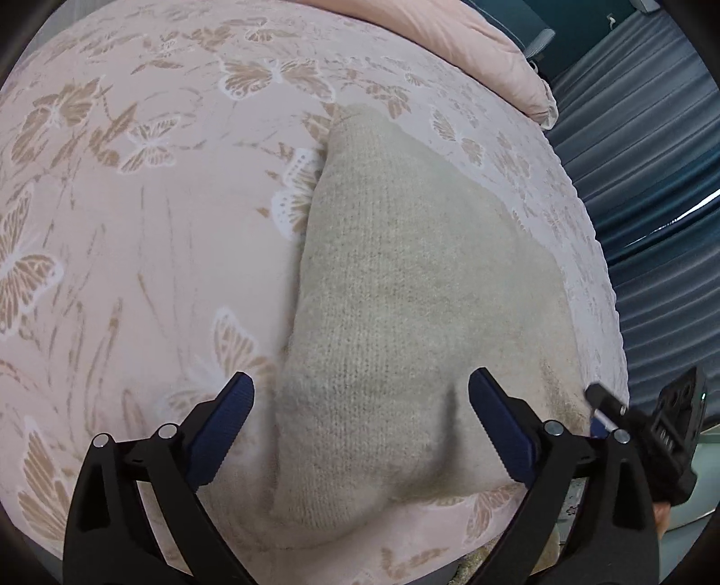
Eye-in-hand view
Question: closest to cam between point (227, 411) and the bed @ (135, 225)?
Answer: point (227, 411)

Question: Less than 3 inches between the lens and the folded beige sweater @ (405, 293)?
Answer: nope

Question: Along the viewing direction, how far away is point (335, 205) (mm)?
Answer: 139

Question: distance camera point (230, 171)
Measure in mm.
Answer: 172

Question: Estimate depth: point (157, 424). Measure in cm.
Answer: 9.8

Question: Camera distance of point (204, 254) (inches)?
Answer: 5.7

